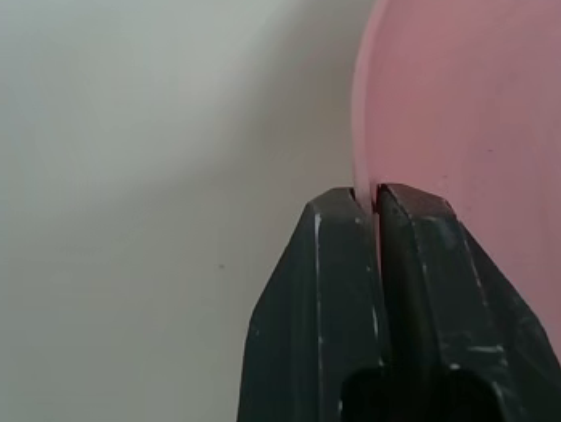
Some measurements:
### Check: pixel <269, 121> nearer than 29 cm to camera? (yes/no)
yes

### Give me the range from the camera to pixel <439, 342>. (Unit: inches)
2.6 in

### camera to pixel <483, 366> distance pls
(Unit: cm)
6.3 cm

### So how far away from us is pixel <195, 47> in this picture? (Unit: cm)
14.2 cm

